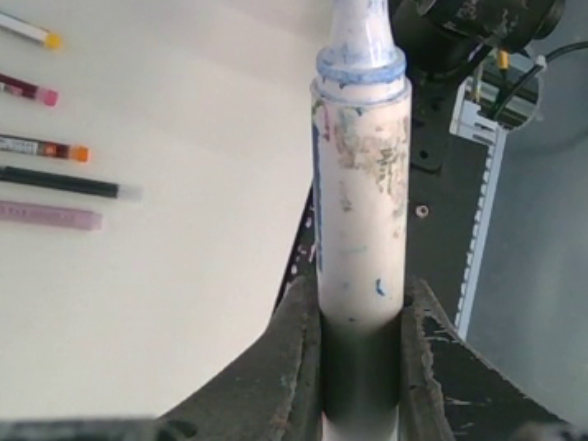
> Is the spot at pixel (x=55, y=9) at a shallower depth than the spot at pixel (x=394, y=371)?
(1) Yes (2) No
(2)
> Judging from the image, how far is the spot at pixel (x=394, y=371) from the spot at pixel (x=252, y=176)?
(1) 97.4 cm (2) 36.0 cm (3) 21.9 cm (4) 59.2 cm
(2)
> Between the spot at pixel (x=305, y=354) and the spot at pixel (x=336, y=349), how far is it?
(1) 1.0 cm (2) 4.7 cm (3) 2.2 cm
(3)
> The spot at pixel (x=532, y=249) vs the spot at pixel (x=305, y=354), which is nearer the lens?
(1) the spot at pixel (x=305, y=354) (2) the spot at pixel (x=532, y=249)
(1)
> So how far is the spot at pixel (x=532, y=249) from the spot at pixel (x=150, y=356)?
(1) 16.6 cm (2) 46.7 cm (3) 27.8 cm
(3)
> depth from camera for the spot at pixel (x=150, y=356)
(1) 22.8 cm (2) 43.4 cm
(2)
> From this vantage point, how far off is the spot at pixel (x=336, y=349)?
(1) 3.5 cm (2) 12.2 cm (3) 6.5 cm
(2)
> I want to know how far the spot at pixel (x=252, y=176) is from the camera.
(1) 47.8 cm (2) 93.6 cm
(1)
